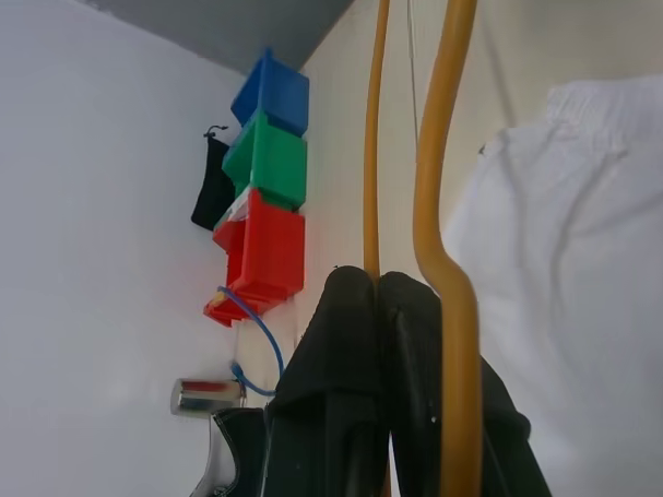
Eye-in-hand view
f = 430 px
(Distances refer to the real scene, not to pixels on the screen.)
Straight-line distance, the point at (x=429, y=261) to the point at (x=587, y=129)?

0.210 m

What is the true 3D distance from the point at (x=648, y=199) to the point at (x=255, y=282)?

0.381 m

Find which of the point at (x=587, y=129) and the point at (x=648, y=199) lies farther from the camera.

the point at (x=587, y=129)

I'd like the distance from the camera to the point at (x=552, y=362).

0.217 m

I'd like the distance from the camera to the point at (x=635, y=191).

0.197 m

Which one is closer up, the point at (x=225, y=155) or the point at (x=255, y=282)?

the point at (x=255, y=282)

what is distance between the point at (x=552, y=362) and the point at (x=635, y=191)

0.092 m

